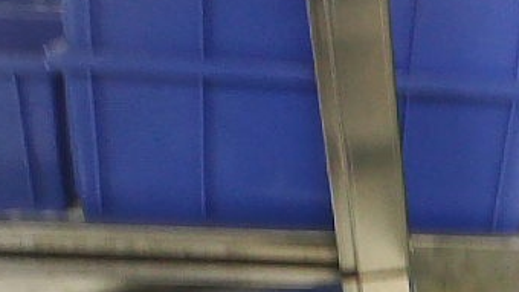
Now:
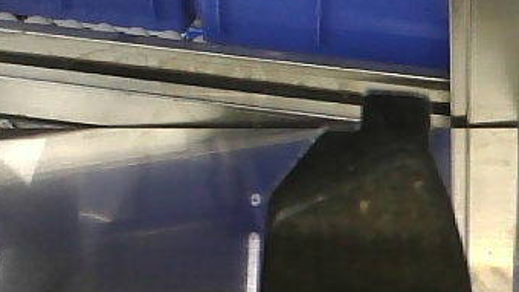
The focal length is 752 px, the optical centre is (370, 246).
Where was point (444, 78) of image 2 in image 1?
[331, 238]
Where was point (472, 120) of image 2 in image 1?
[362, 271]
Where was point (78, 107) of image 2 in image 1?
out of view
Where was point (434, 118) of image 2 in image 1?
[324, 274]
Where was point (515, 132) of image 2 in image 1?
[405, 280]
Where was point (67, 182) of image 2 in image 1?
out of view
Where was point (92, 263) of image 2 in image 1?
out of view
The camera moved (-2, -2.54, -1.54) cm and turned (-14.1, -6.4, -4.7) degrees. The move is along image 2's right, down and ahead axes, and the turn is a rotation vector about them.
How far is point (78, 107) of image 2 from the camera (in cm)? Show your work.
Match in image 1: out of view, so can't triangulate
Depth ≈ 71.4 cm
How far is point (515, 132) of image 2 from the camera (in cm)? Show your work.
Match in image 1: (405, 280)
Lens distortion: small
Corrected for the turn = (405, 280) rotated by (14.1, 6.4, 4.7) degrees = (497, 99)
Shift in y = 99 − 132 = -33 px
Pixels from centre = 99 − 246 = -147 px
Depth = (focal length × move down − pixels from centre × move ahead) ÷ shift = (752 × (-2.54) − (-147) × (-1.54)) ÷ (-33) = (-1910.08 − 226.38) ÷ (-33) = -2136.46 ÷ (-33) = 64.7 cm
